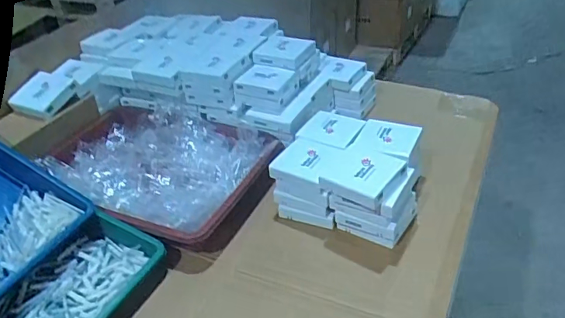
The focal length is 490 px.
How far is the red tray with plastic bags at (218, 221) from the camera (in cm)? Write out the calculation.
Edge pixels: (49, 152), (263, 197)
Physical size ≈ 34.7 cm
Apparent size = √((263 - 49)² + (197 - 152)²) = 219 px
Distance from the camera = focal length · physical size / apparent size = 490 · 34.7 / 219 = 77.6 cm
